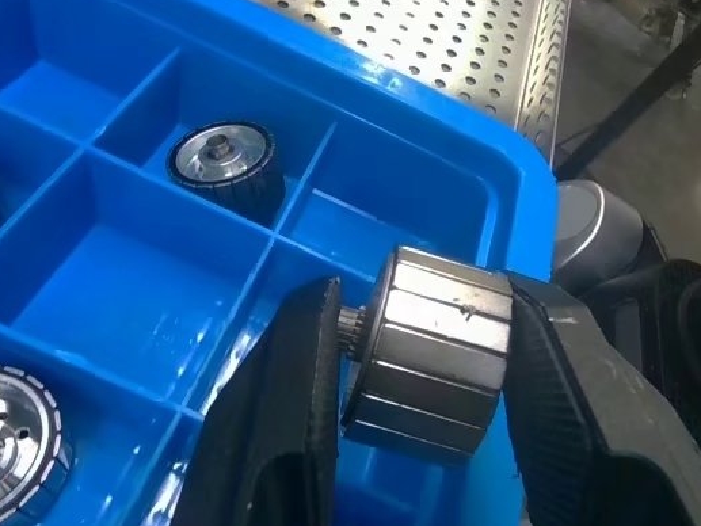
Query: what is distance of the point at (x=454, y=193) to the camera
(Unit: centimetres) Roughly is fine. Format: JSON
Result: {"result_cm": 19}
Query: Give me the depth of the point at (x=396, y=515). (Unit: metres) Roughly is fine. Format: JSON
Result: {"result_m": 0.13}
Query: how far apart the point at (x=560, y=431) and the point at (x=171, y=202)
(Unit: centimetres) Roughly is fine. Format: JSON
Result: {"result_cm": 12}
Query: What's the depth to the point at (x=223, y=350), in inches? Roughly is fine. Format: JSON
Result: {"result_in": 6}
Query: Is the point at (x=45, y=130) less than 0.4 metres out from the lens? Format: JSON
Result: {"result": true}
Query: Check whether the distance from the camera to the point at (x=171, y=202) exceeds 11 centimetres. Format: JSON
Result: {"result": true}
